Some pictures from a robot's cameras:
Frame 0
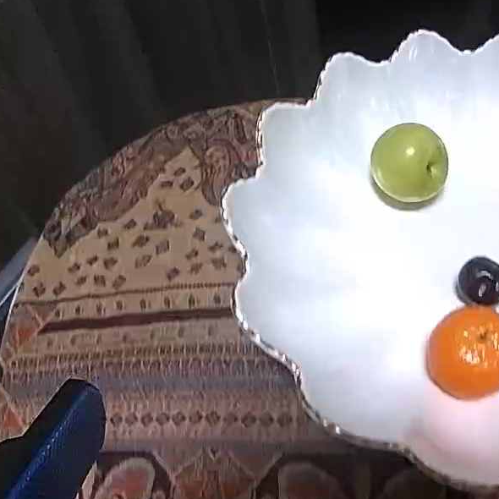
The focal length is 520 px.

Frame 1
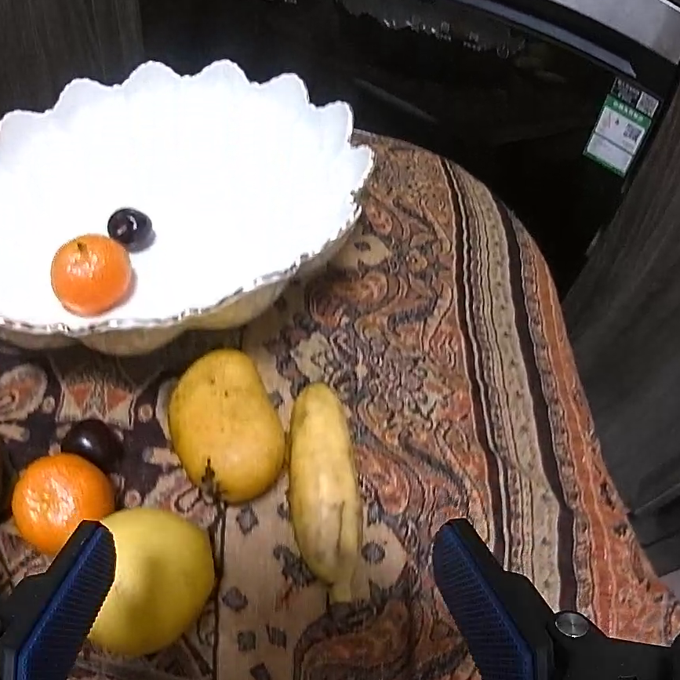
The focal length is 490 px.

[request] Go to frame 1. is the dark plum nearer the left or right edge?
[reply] left
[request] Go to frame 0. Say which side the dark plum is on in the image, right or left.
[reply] right
